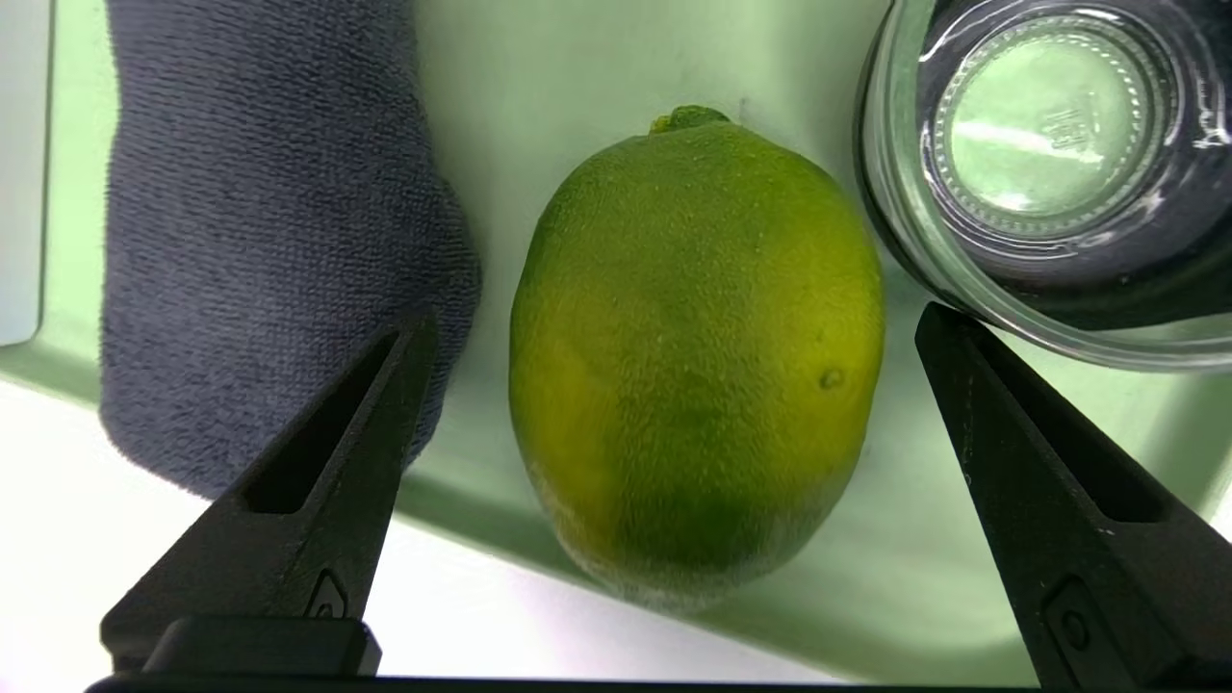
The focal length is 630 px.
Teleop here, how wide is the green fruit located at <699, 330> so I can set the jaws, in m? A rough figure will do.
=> 0.06
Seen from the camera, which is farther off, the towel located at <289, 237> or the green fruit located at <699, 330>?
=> towel
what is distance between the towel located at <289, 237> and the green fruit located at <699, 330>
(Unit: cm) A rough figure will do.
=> 8
